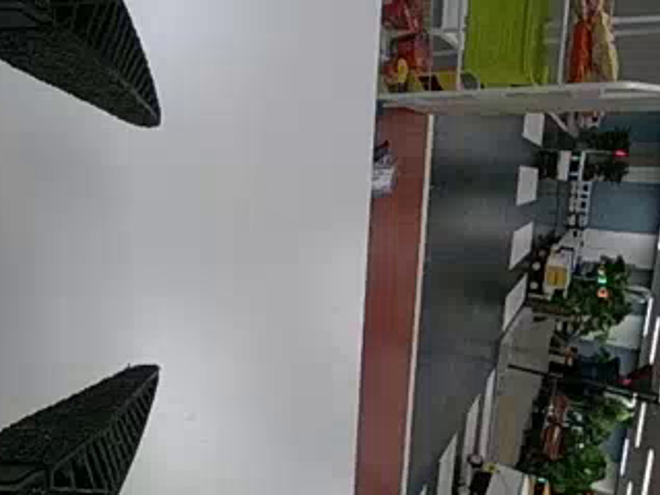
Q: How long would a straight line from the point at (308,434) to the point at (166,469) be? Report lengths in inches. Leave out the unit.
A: 8
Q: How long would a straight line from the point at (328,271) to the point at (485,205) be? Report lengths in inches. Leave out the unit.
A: 174
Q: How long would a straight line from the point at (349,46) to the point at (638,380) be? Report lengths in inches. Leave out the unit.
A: 267
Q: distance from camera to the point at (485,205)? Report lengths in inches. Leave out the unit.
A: 181
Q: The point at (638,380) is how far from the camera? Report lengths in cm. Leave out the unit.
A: 564
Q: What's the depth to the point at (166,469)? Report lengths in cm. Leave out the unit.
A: 34
